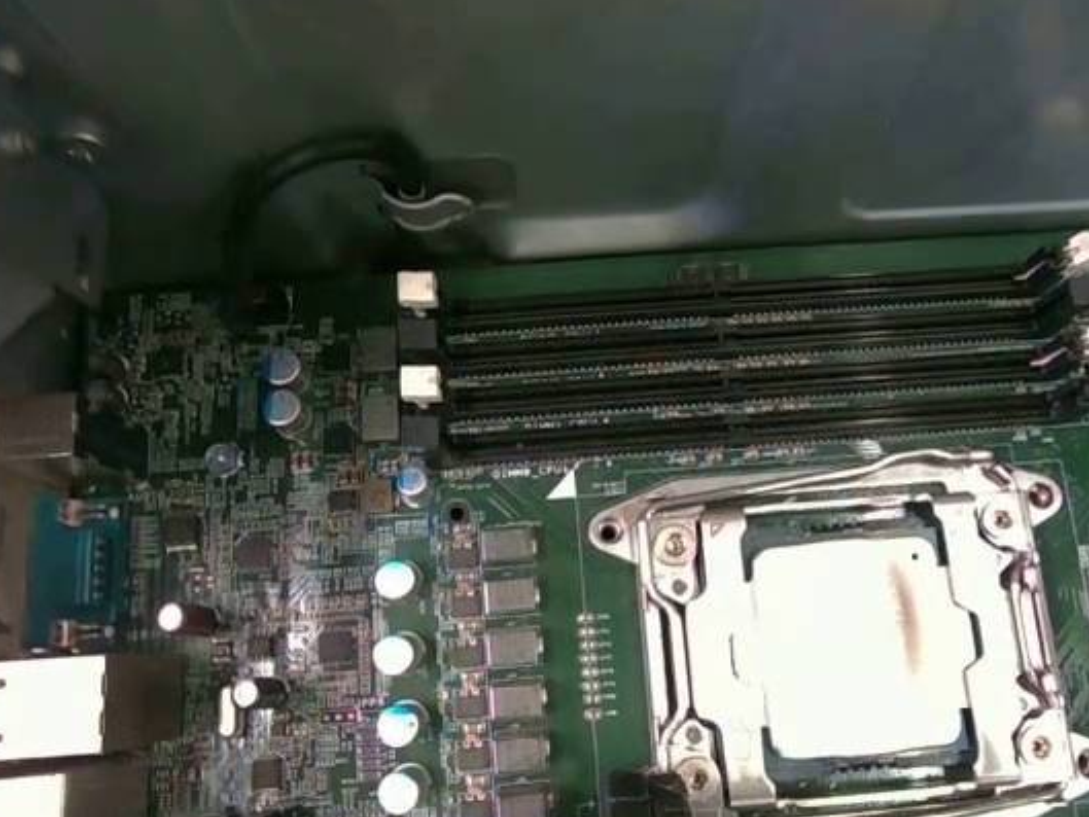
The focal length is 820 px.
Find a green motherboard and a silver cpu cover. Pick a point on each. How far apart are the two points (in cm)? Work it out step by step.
Green motherboard: at (276, 540), depth ≈ 17.2 cm
Silver cpu cover: at (853, 667), depth ≈ 16.1 cm
Gap in the image plane ≈ 12.1 cm
Depth gap = 17.2 − 16.1 = 1.1 cm
Straight-line distance = √(gap in the image plane² + depth gap²) = √(12.1² + 1.1²) = 12.1 cm
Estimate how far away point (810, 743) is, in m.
0.159
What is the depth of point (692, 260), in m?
0.186
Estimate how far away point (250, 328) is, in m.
0.181
